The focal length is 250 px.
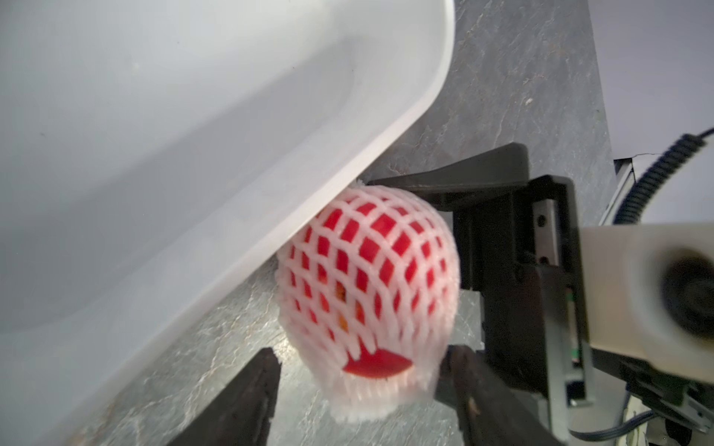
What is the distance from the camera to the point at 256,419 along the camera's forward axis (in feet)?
0.263

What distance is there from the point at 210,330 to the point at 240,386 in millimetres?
74

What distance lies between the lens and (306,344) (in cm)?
9.8

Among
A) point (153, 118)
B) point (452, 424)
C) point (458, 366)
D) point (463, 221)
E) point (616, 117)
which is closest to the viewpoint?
point (458, 366)

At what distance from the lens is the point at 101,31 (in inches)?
4.01

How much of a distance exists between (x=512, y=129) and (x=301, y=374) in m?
0.279

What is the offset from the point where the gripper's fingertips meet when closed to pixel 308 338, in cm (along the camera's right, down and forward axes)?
(-2.0, -0.7, 0.2)

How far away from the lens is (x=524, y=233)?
0.120 meters

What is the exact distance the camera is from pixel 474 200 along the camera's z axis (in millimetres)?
133

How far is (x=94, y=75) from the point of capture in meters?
0.102

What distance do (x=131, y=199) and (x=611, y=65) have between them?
0.545 meters

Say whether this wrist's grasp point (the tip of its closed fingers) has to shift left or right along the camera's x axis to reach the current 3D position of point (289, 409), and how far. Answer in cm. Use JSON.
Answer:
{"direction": "left", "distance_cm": 4.4}

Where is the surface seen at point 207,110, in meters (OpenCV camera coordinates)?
(-0.074, -0.050, 0.122)

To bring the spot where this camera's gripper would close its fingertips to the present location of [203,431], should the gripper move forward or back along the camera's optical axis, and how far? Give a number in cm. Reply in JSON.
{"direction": "back", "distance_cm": 3.7}

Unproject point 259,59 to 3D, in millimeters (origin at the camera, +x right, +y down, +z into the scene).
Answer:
(-53, -79, 131)

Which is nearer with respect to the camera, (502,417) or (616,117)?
(502,417)

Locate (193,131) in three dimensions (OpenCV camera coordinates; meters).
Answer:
(-0.079, -0.040, 0.119)

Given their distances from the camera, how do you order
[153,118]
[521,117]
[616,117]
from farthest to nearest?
1. [616,117]
2. [521,117]
3. [153,118]

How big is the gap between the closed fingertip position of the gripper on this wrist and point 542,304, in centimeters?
7.8

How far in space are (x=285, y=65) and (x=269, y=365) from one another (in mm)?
137

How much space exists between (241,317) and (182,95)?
0.109m

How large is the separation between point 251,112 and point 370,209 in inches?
3.39

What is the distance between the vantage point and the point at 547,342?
102mm

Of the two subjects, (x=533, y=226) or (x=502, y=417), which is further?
(x=533, y=226)

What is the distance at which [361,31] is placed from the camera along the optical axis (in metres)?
0.145

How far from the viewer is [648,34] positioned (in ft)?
1.044

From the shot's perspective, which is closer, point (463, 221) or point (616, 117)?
point (463, 221)
